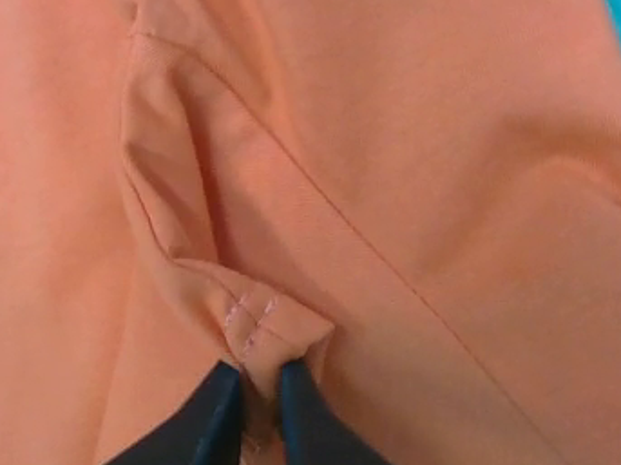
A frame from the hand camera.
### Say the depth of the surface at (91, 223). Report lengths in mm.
approximately 165 millimeters

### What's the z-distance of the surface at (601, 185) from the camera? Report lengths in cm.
approximately 13.8 centimeters

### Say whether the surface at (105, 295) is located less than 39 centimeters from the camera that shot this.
yes

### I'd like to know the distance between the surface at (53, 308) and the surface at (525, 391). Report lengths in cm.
approximately 11.0 centimeters

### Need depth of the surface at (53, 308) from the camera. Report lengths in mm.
approximately 171 millimeters

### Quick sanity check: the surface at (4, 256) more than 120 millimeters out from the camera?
yes

